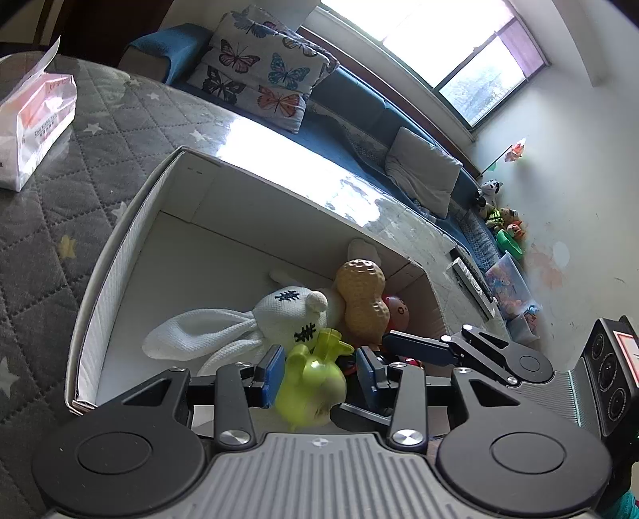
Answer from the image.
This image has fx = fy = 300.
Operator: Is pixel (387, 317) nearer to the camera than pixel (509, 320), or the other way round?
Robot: pixel (387, 317)
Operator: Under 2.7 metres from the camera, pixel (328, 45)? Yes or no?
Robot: yes
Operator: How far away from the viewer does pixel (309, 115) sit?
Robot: approx. 1.618 metres
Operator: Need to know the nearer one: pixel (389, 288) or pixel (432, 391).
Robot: pixel (432, 391)
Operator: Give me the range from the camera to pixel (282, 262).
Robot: approx. 0.293 metres
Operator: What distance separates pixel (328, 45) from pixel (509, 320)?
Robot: approx. 2.342 metres
